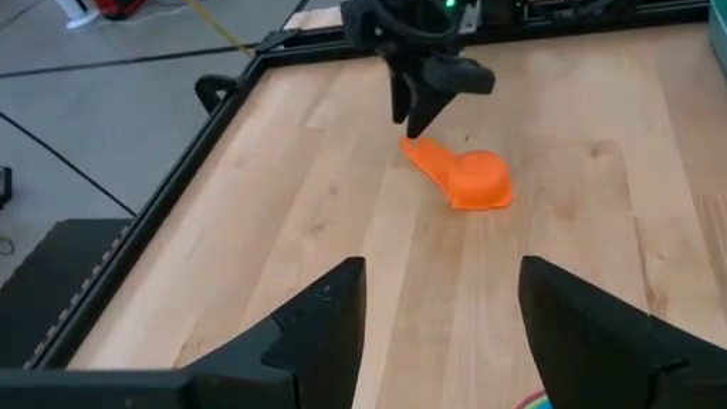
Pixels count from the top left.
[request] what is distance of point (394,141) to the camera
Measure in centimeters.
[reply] That's 52.3 cm.
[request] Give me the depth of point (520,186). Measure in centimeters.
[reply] 42.2 cm from the camera.
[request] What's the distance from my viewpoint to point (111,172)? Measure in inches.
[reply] 96.8 in from the camera.
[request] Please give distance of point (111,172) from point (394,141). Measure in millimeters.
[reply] About 2345 mm.
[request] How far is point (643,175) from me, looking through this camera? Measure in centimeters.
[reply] 38.9 cm.
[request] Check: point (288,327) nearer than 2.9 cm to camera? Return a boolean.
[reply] False
